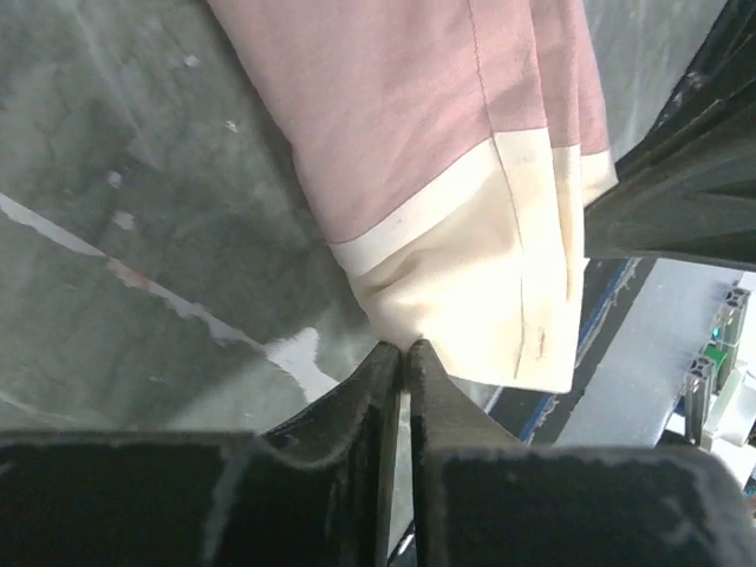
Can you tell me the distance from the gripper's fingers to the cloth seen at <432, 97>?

2.7 inches

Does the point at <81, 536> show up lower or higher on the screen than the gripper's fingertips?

lower

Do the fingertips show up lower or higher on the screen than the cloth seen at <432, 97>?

lower

